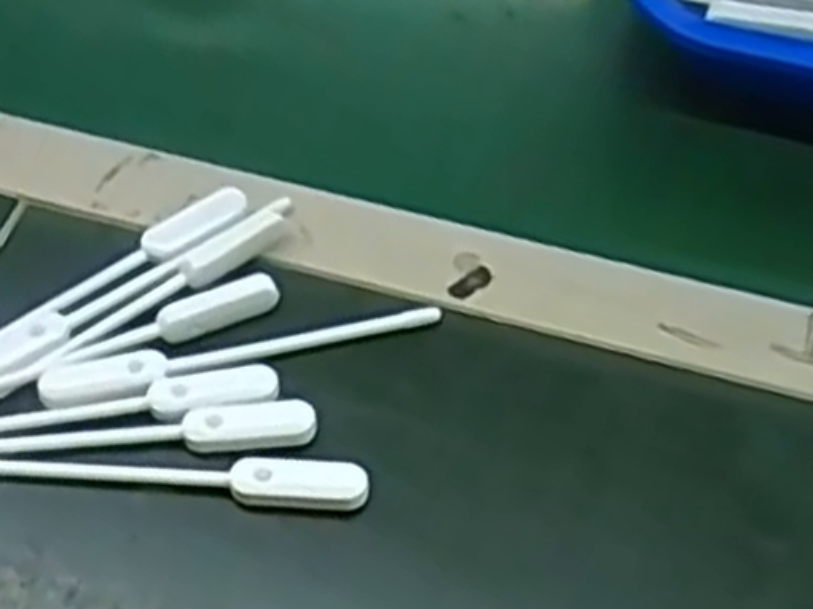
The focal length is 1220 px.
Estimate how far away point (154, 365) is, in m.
0.42
